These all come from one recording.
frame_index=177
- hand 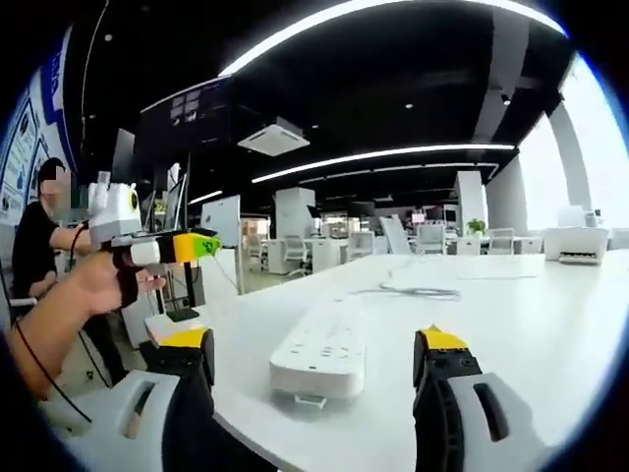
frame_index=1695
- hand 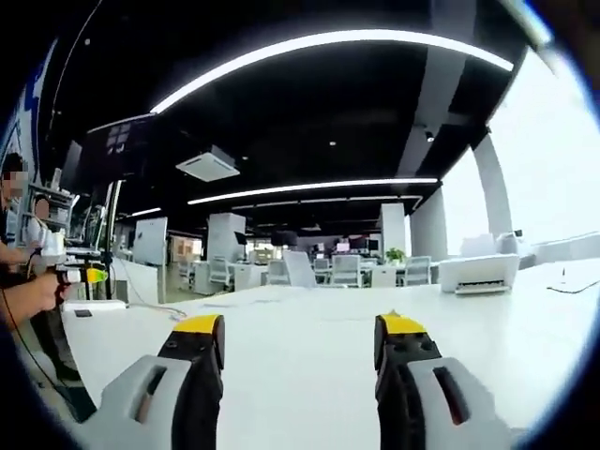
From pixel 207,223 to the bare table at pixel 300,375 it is 568 centimeters.
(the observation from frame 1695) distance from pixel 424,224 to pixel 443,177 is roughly 177 centimeters
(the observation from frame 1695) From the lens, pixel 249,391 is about 18 centimeters away.
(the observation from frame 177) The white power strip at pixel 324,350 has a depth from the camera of 16 centimeters.
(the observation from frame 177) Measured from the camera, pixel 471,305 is 29 centimeters away.
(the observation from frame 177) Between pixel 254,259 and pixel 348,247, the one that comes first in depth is pixel 348,247.
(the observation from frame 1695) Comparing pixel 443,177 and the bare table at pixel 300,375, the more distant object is pixel 443,177.
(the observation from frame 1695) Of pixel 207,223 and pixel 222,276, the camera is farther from pixel 207,223.
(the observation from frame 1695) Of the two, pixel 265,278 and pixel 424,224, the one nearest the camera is pixel 265,278.
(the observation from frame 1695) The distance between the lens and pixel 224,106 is 213 centimeters.
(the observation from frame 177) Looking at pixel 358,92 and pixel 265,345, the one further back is pixel 358,92.
